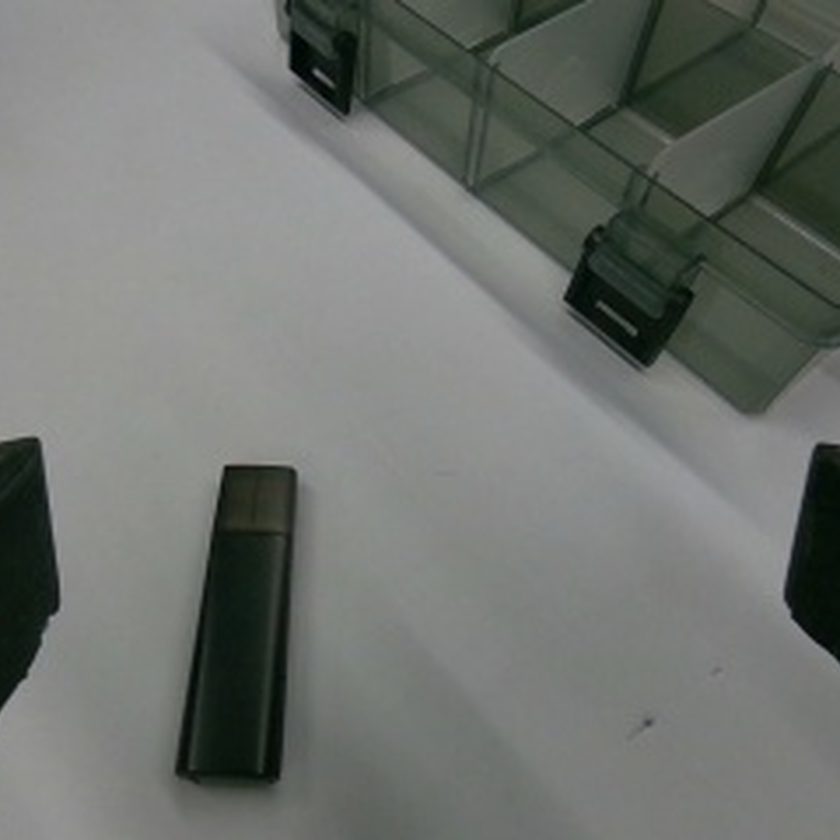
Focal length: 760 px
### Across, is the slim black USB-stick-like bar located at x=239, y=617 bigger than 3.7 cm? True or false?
False.

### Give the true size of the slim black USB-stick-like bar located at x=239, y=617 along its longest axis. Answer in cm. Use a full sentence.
The estimate for the length of the slim black USB-stick-like bar located at x=239, y=617 is 6.0 cm.

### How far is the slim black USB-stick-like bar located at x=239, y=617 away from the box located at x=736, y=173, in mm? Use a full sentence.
The straight-line distance between the slim black USB-stick-like bar located at x=239, y=617 and the box located at x=736, y=173 is 164 mm.

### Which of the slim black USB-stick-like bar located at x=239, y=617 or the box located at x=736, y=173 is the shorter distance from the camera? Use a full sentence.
For the slim black USB-stick-like bar located at x=239, y=617 versus the box located at x=736, y=173, closer to the camera is the slim black USB-stick-like bar.

